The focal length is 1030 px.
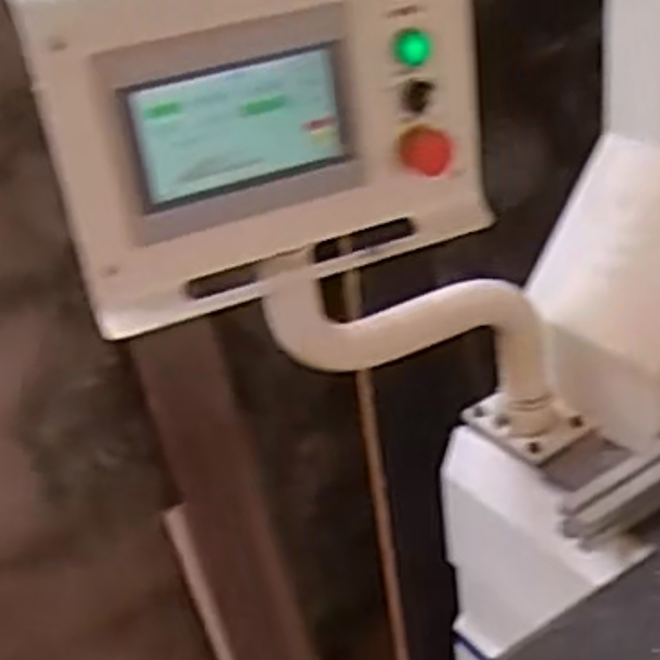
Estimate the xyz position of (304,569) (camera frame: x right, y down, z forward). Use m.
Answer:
(-0.040, 0.383, 1.650)

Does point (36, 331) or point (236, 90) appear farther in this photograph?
point (36, 331)

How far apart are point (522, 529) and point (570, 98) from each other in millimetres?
774

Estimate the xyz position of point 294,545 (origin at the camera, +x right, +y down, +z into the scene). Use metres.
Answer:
(-0.057, 0.340, 1.626)

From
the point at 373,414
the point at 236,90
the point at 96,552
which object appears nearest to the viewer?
the point at 236,90

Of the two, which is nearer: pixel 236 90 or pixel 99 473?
pixel 236 90

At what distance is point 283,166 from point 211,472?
70.7cm

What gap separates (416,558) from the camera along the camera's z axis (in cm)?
137.9

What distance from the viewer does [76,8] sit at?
28.40 inches

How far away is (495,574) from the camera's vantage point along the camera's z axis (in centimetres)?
120.9

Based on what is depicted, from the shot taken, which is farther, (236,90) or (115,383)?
(115,383)

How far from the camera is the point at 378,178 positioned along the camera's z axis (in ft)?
2.848

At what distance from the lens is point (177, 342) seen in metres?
1.358

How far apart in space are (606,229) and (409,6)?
0.376m

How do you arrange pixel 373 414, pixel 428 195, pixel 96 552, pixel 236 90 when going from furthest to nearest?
pixel 96 552, pixel 373 414, pixel 428 195, pixel 236 90

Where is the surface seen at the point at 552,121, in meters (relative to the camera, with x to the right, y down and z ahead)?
(0.348, -0.325, 1.611)

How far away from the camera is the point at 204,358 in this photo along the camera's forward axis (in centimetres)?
138.4

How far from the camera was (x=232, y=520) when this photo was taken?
147.3cm

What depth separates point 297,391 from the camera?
5.107 feet

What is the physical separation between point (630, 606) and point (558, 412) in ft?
0.885

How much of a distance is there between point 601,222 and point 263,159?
428mm

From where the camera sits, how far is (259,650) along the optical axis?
1.542m

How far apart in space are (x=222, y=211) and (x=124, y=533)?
30.69 inches
